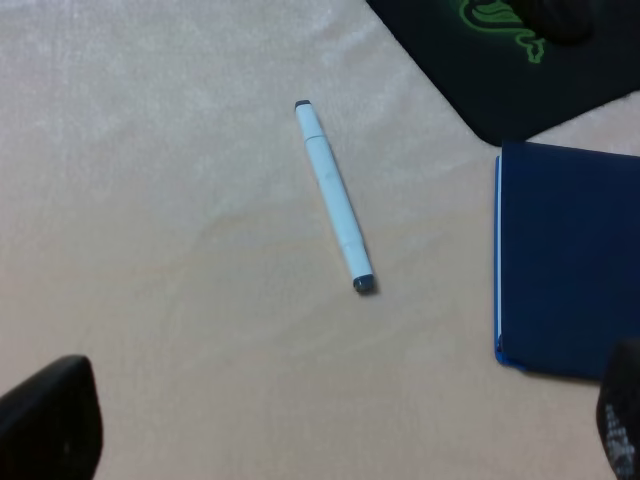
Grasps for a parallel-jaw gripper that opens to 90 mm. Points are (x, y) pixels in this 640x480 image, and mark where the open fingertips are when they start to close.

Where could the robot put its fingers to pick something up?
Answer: [[304, 194], [356, 182]]

